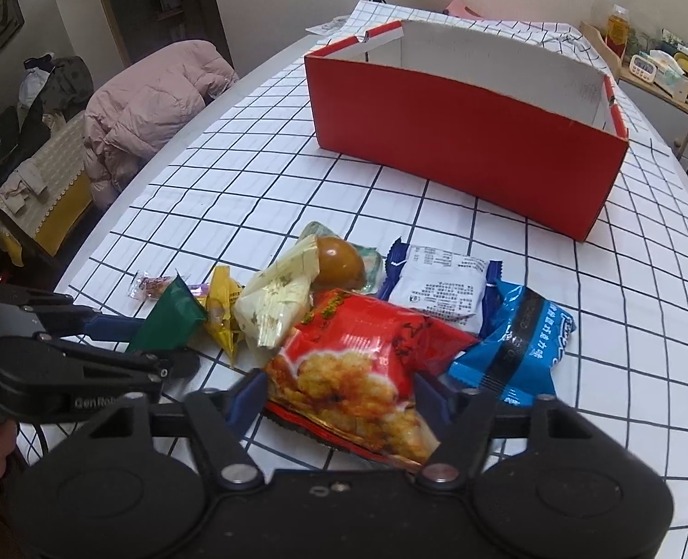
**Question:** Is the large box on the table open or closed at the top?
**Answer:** The large box is open at the top.

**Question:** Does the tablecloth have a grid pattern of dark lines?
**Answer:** Yes, the tablecloth has a grid of dark lines on a white background.

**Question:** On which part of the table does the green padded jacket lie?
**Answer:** The padded jacket is pink and is beside the table.

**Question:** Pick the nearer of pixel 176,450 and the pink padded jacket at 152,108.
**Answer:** Pixel 176,450.

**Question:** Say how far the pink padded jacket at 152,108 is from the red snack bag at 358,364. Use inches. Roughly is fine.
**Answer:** Around 40 inches.

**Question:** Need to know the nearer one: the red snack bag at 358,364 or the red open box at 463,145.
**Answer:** The red snack bag.

